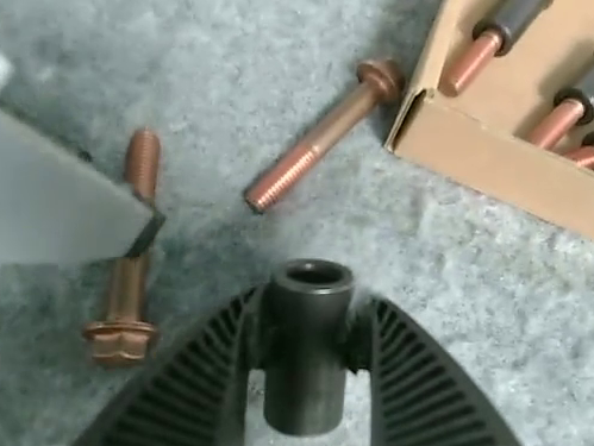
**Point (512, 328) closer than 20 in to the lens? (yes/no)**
yes

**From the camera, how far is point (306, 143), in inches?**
7.4 in

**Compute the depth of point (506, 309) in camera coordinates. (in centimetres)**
18.0 cm

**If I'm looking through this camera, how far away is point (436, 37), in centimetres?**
16.8 cm

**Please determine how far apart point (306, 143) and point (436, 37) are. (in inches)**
2.2 in

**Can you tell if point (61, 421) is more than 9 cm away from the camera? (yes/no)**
yes

